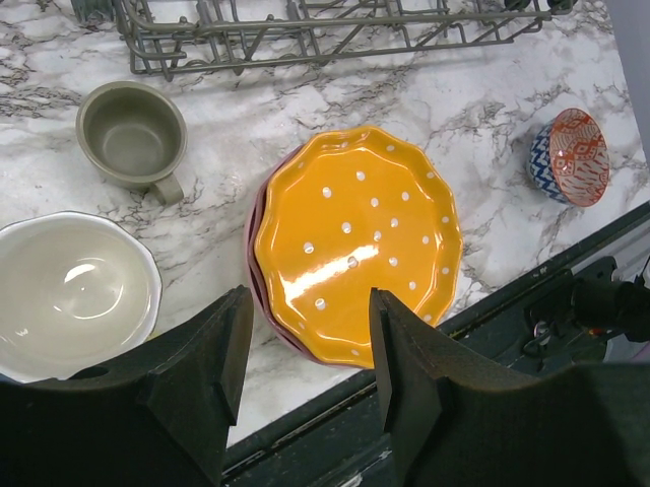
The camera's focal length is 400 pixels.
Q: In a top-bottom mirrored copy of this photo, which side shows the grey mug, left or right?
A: left
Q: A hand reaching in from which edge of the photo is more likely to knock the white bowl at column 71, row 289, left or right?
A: left
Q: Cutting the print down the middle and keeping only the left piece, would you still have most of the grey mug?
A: yes
